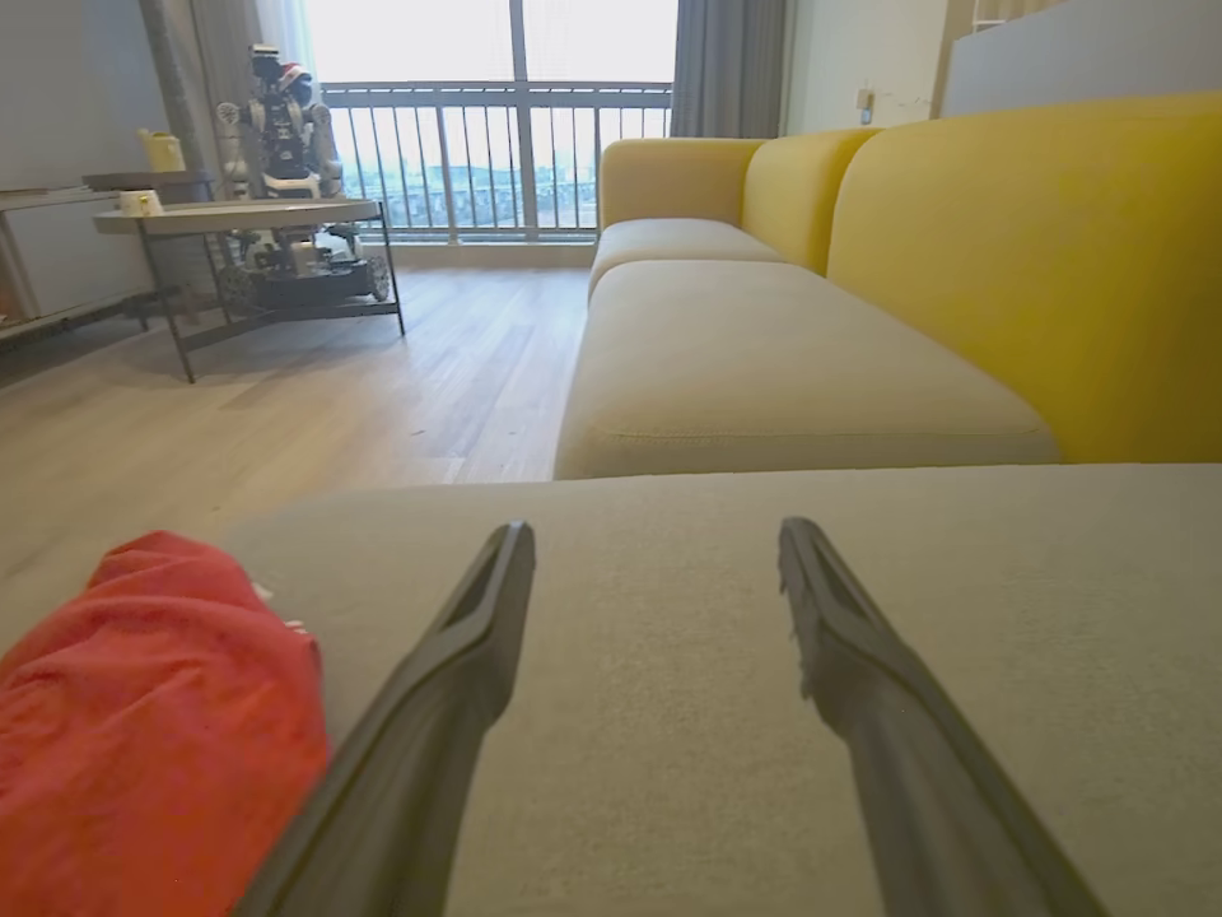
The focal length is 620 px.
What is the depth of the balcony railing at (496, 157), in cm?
285.8
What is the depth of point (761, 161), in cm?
205.7
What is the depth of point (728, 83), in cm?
279.8
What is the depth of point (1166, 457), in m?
0.60
